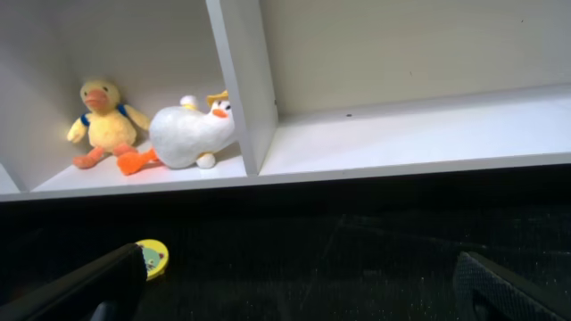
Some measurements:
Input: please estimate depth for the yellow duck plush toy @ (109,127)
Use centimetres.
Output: about 42 centimeters
